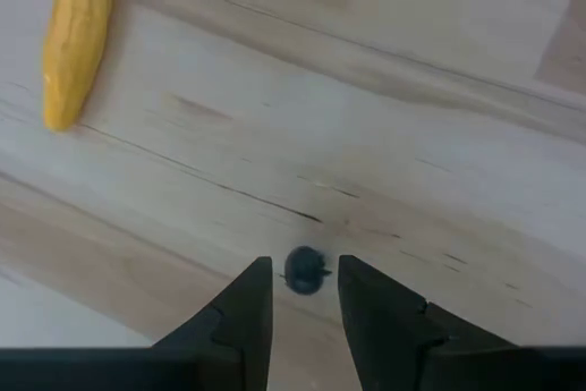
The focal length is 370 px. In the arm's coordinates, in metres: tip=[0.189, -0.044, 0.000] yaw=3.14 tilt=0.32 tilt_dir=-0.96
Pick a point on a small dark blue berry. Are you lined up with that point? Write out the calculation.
Small dark blue berry: at (303, 270)
Where the gripper would land: (311, 259)
Error right in the picture ~ -0.003 m
Error up in the picture ~ -0.004 m
Picture right, in the arm's axes = (cos(yaw), sin(yaw)) = (cos(3.14), sin(3.14)) = (-1.000, 0.002)
Picture up, in the arm's axes = (-sin(yaw), cos(yaw)) = (-0.002, -1.000)
Move = error right * picture right + error up * picture up = -0.003 * (-1.000, 0.002) + (-0.004) * (-0.002, -1.000) = (0.003, 0.004) m
Goal = tip + move = (0.189, -0.044) + (0.003, 0.004) = (0.192, -0.040) m
Length of the move = sqrt(0.003**2 + 0.004**2) = 0.005 m
Lined up (within 0.02 m)? 0.005 < 0.02, so yes
